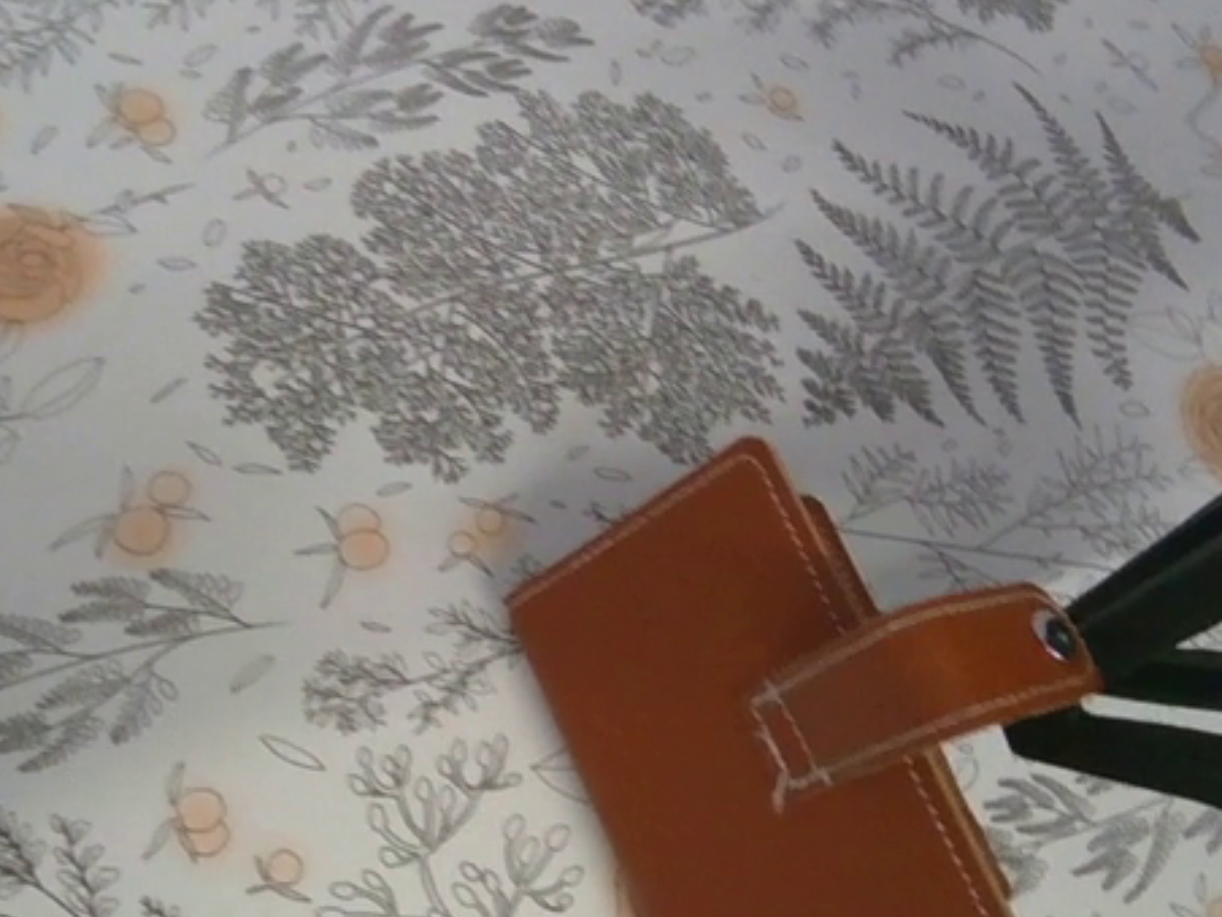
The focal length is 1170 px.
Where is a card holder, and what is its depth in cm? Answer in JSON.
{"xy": [755, 704], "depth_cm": 22.0}
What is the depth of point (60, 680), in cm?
23.5
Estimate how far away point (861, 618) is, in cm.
21.3
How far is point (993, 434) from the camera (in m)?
0.307
